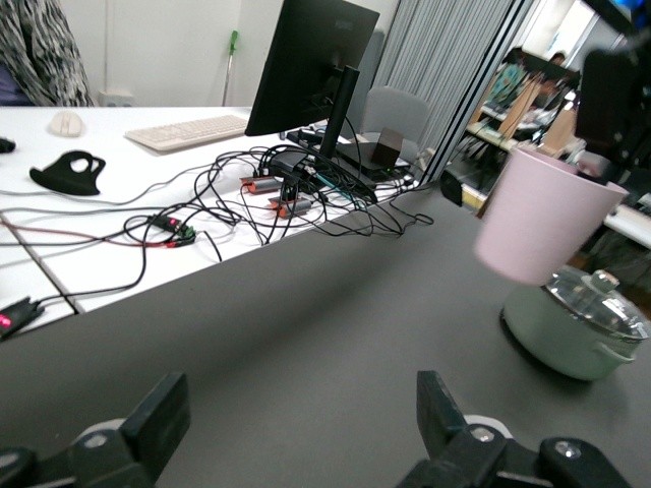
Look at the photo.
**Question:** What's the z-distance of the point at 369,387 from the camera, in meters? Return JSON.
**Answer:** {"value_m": 0.605}

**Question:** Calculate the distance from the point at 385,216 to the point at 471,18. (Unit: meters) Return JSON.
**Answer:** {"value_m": 1.661}

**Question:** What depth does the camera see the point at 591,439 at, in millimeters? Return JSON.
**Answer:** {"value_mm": 667}

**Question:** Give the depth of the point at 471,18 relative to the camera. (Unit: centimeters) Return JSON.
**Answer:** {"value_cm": 212.2}

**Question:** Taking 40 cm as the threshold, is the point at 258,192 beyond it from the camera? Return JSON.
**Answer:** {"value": true}

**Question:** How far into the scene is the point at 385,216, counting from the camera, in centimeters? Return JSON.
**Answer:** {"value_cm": 110.3}

